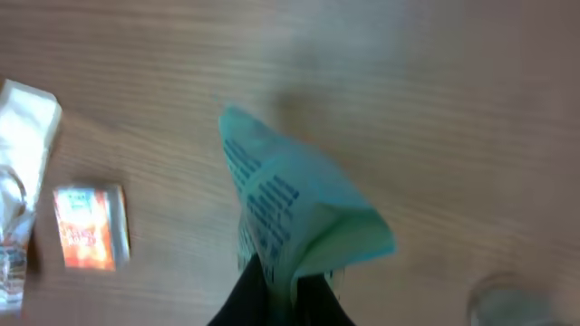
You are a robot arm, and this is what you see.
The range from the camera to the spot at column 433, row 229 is 276mm.
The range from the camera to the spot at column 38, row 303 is 336mm.
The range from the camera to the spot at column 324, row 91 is 246mm.
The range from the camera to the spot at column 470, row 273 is 287mm.
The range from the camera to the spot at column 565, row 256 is 275mm.
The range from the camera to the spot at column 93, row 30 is 243mm.
